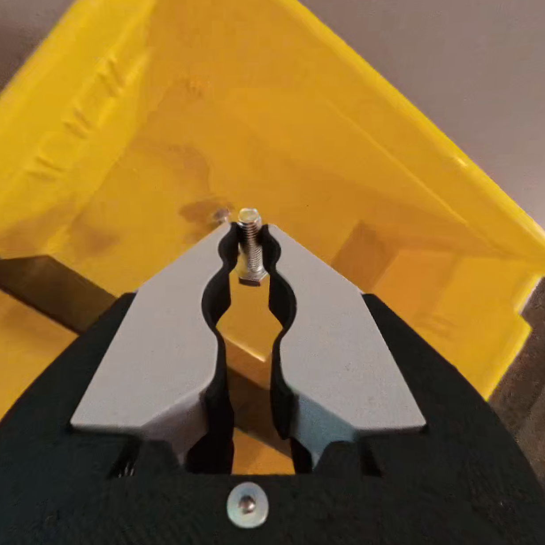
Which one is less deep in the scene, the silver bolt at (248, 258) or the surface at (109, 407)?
the surface at (109, 407)
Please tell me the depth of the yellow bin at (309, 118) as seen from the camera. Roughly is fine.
7 inches
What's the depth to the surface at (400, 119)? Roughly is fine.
5 inches
